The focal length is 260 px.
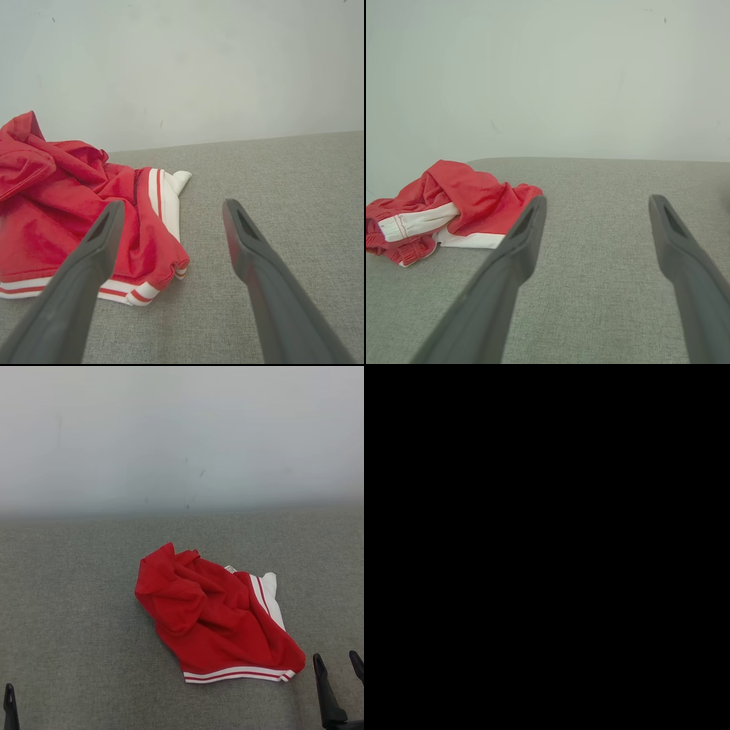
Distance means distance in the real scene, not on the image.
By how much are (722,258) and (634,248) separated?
9.1 cm

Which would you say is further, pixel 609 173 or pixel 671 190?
pixel 609 173

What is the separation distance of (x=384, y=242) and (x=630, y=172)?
1.120 feet

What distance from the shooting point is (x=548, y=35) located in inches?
22.78

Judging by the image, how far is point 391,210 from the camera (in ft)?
0.982

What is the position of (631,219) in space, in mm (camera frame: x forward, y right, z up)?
(303, 103, -46)

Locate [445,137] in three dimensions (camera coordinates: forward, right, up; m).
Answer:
(0.753, -0.271, 0.119)

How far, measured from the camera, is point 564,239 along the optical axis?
0.292 metres

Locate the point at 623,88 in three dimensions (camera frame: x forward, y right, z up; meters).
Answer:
(0.584, 0.176, 0.216)

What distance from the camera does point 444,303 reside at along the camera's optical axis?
251 mm

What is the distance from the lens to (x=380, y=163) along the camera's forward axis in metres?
0.848

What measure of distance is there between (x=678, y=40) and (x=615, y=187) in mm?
381

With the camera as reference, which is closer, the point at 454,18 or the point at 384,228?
the point at 384,228

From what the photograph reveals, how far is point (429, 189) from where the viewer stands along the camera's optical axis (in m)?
0.341

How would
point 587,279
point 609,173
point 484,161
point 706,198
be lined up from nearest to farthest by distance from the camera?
point 587,279
point 706,198
point 609,173
point 484,161

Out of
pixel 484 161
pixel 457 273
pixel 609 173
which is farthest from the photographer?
pixel 484 161

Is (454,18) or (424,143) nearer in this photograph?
(454,18)

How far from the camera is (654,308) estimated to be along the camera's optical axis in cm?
20.5

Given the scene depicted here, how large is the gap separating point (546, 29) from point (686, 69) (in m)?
0.318

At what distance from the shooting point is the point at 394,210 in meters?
0.294

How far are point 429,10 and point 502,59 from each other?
0.599 feet

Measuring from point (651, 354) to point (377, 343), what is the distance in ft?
0.752

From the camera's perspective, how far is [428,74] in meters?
0.685
